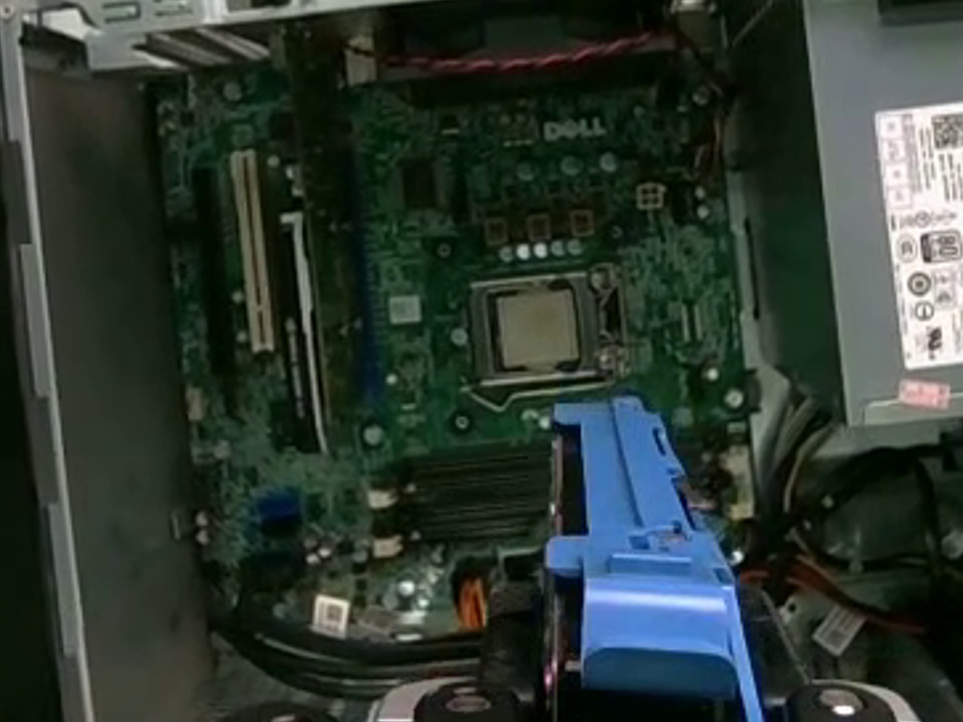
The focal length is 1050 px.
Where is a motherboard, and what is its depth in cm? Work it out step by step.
Location: (425, 256)
Edge pixels: (182, 360), (742, 306)
Size in pixels = sqrt((742 - 182)^2 + (360 - 306)^2) = 563 px
Real size ≈ 24.3 cm
Depth = focal length * real size / size in pixels = 1050 * 24.3 / 563 = 45.3 cm
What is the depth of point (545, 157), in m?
0.453
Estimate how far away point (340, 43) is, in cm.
42.5
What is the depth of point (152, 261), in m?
0.439
